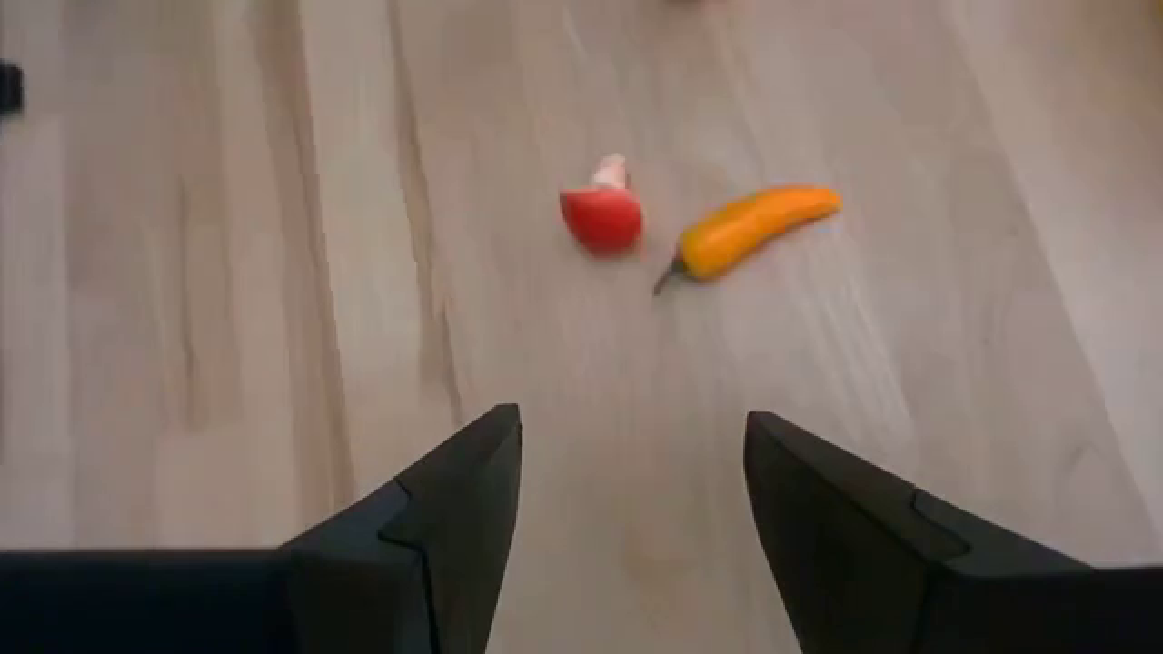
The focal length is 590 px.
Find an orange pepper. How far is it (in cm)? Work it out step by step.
Pixel: (749, 229)
Endpoints: (663, 273), (819, 187)
Span in pixels = √((819 - 663)² + (273 - 187)²) = 178 px
Physical span ≈ 5.4 cm
Depth = focal length × physical span / span in pixels = 590 × 5.4 / 178 = 17.9 cm
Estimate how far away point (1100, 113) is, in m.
0.166
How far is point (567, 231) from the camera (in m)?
0.206
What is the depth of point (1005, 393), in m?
0.162
